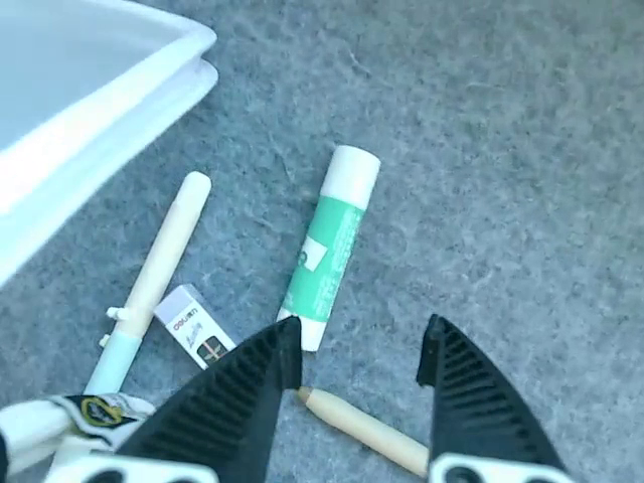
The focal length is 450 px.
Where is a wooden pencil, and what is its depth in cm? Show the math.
Pixel: (367, 428)
Endpoints: (357, 440), (370, 416)
Span in pixels = sqrt((370 - 357)**2 + (440 - 416)**2) = 27 px
Physical span ~ 1.1 cm
Distance from the camera = focal length * physical span / span in pixels = 450 * 1.1 / 27 = 18.3 cm
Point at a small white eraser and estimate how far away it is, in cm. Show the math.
Pixel: (192, 326)
Endpoints: (175, 339), (209, 314)
Span in pixels = sqrt((209 - 175)**2 + (339 - 314)**2) = 42 px
Physical span ~ 1.6 cm
Distance from the camera = focal length * physical span / span in pixels = 450 * 1.6 / 42 = 17.1 cm
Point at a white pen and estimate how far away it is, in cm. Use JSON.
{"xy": [152, 273], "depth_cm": 18.6}
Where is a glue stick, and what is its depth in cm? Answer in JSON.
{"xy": [327, 253], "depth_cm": 17.8}
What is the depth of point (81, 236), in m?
0.20
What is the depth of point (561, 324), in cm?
19.7
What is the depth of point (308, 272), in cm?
17.8
